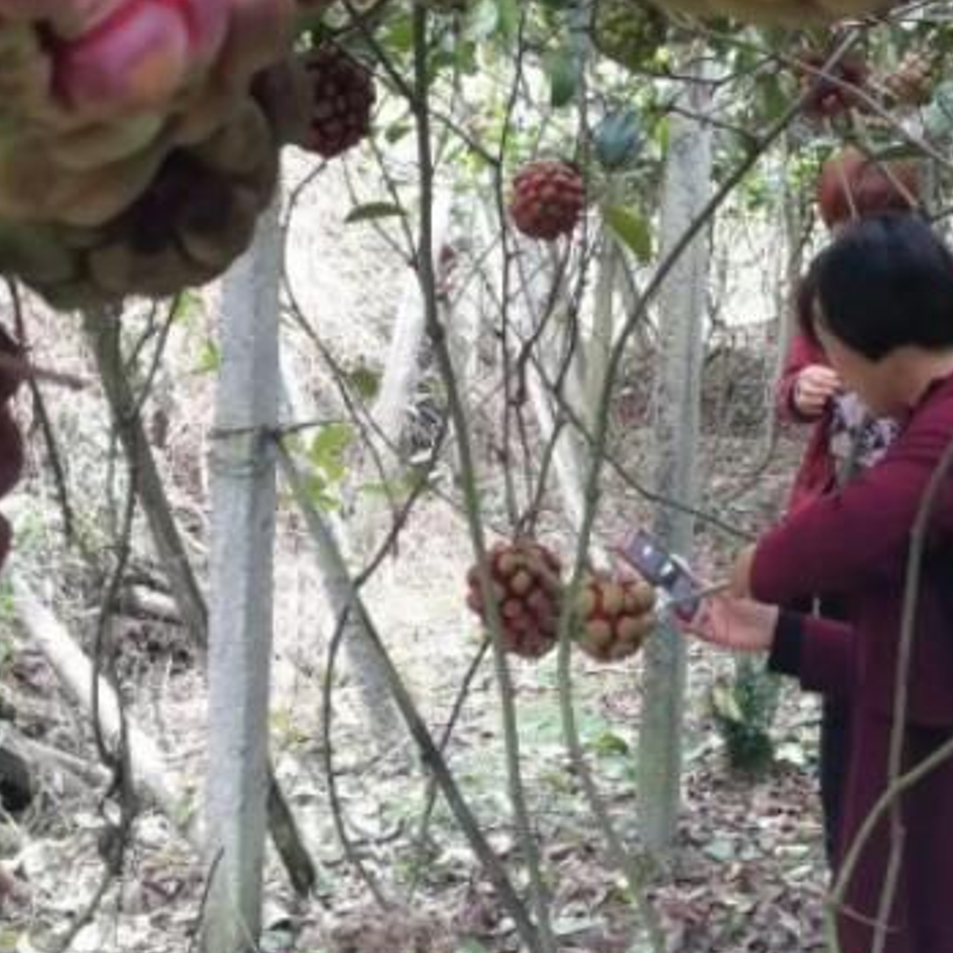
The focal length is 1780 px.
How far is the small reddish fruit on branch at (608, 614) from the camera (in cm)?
215.8
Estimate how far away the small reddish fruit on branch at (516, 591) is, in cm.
212.3
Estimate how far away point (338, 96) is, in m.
0.987
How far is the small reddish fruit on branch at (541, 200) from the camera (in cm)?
215.2
